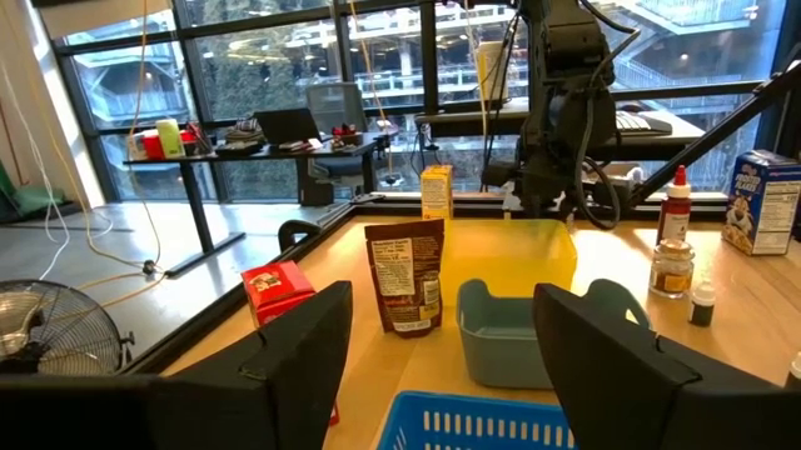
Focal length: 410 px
Operator: To pick up the brown packet, how wide is it across? Reply in plain English.
Robot: Probably around 67 mm.
Operator: Is the red carton near column 279, row 288 nearer the camera than the yellow carton near column 438, row 174, or is it the reverse? Reply in plain English.
Robot: The red carton, by the look of it.
